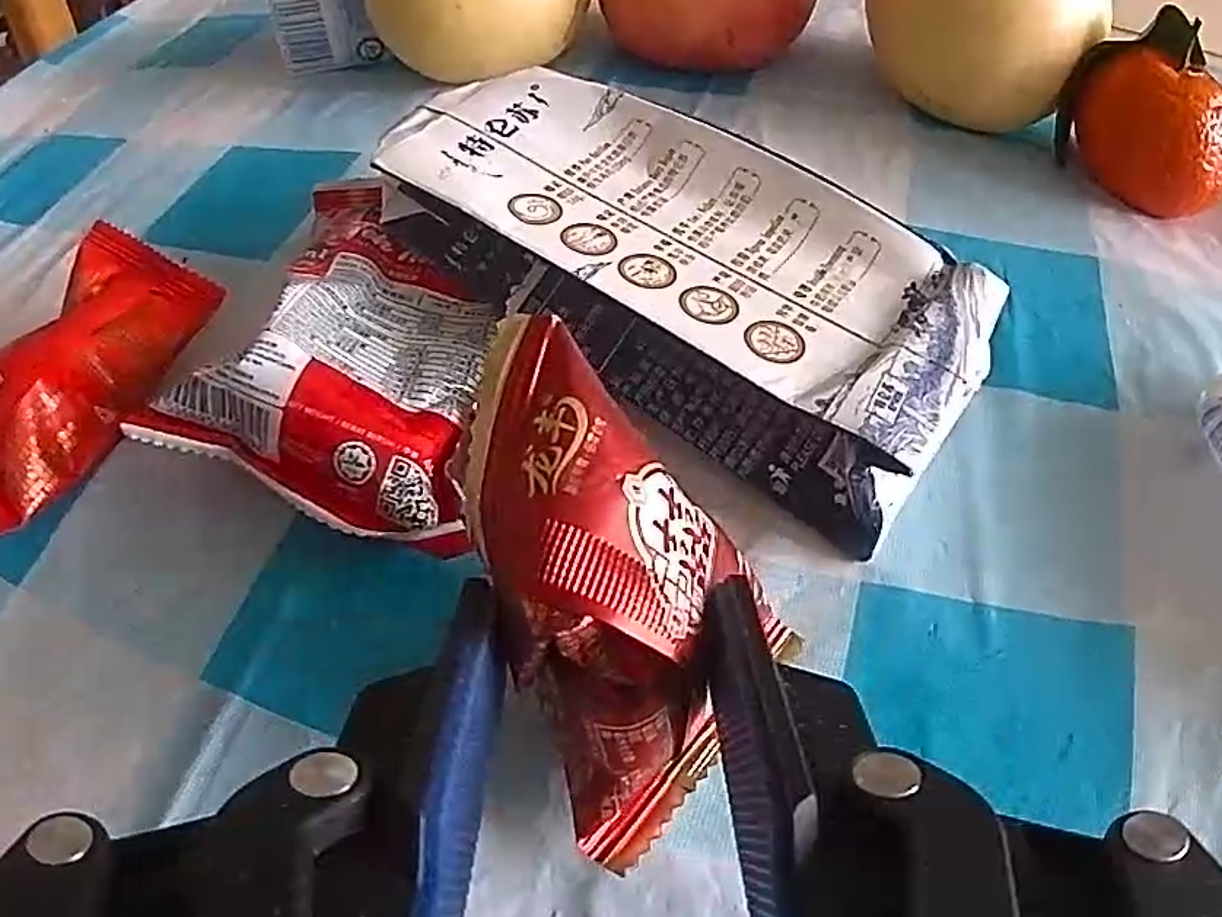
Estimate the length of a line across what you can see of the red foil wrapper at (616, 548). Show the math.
Physical size ≈ 6.8 cm
Opposite edges: (533, 317), (699, 776)
Size in the image = √((699 - 533)² + (776 - 317)²) = 488 px
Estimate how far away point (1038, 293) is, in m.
0.21
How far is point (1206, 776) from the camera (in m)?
0.12
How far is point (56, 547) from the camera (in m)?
0.17
